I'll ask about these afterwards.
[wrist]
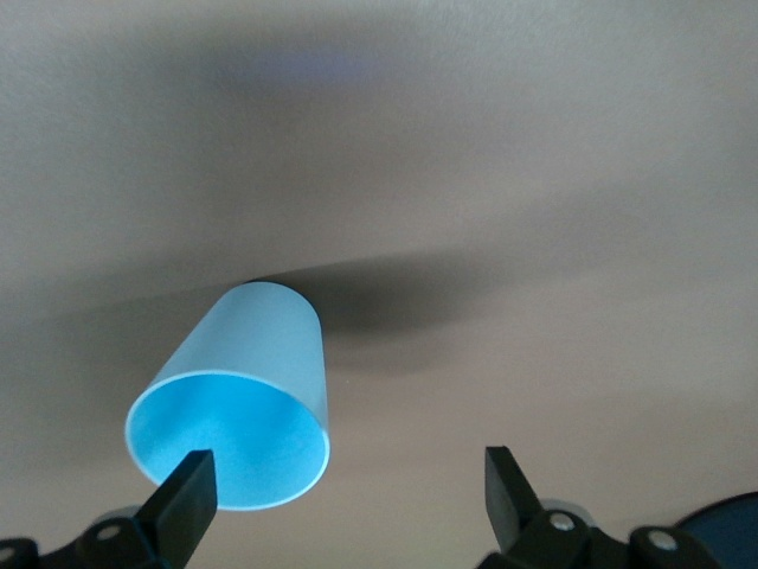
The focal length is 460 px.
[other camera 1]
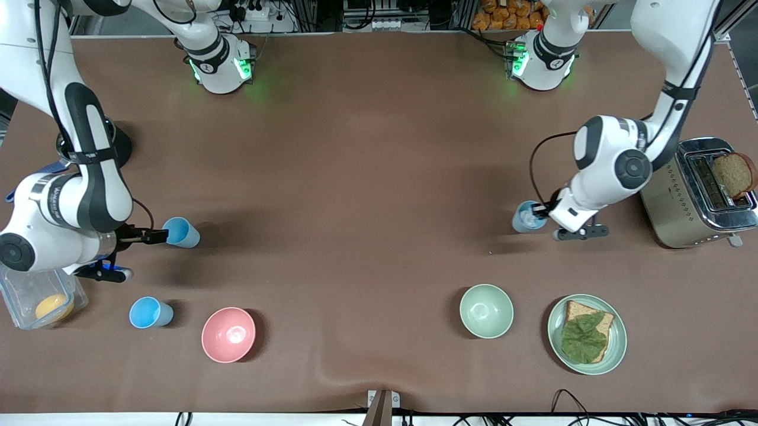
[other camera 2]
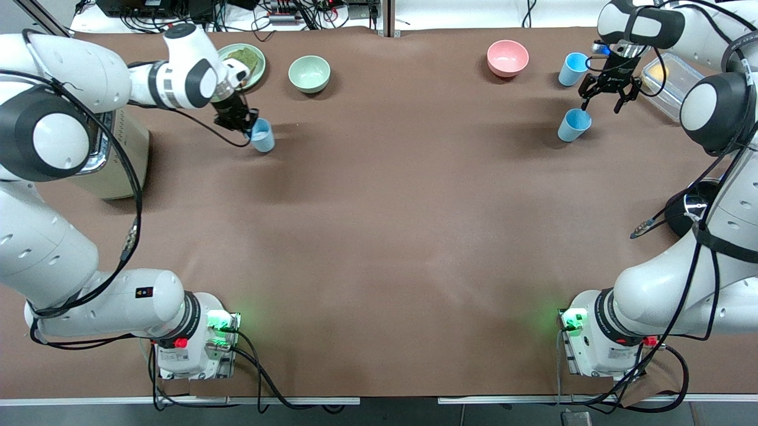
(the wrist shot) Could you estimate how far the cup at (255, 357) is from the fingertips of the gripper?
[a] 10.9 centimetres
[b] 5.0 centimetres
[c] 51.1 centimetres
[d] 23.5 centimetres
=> [b] 5.0 centimetres
